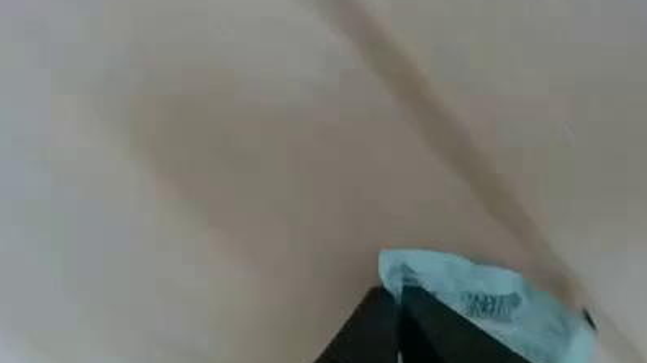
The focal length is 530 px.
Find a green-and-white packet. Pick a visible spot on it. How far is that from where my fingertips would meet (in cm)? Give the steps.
Where the fingertips would meet: at (392, 304), depth ≈ 11.0 cm
Green-and-white packet: at (495, 309), depth ≈ 11.9 cm
Ahead = object depth - fingertip depth = 11.9 - 11.0 = 0.9 cm
Right of the fingertips ≈ 2.4 cm
Down from the fingertips ≈ 0.3 cm
Total distance = √(ahead² + right² + down²) = √(0.9² + 2.4² + 0.3²) = 2.6 cm
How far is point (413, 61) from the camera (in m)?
0.101
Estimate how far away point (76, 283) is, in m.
0.126
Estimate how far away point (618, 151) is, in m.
0.105
